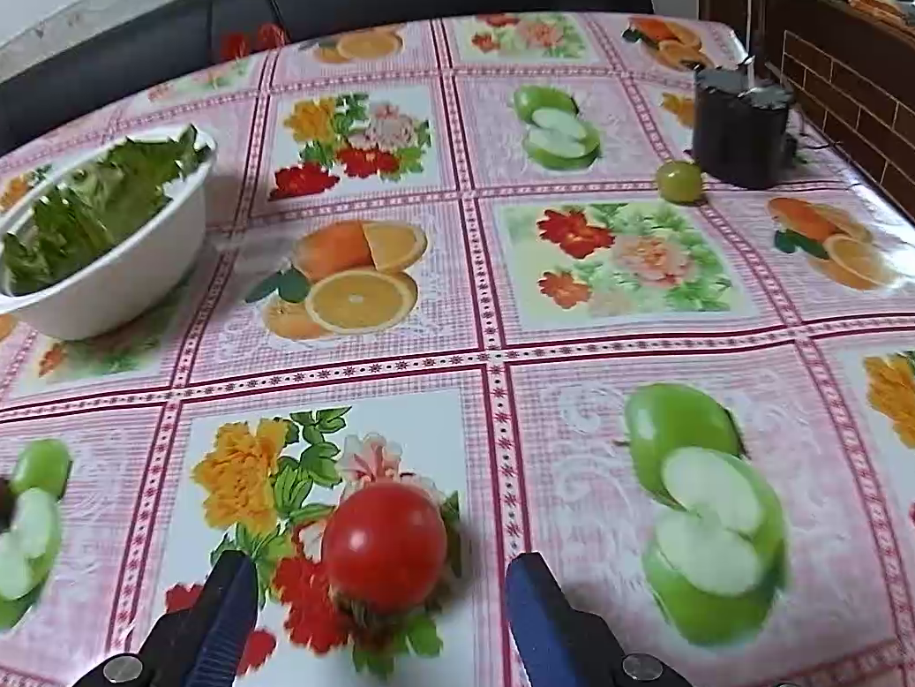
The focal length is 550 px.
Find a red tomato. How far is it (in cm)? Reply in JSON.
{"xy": [384, 557], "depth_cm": 12.9}
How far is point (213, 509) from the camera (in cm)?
17.4
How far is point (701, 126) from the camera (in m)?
0.226
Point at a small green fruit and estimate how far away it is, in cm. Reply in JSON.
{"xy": [679, 179], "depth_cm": 21.9}
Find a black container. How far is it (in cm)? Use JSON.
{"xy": [741, 124], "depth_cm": 20.2}
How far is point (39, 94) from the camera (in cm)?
105.8
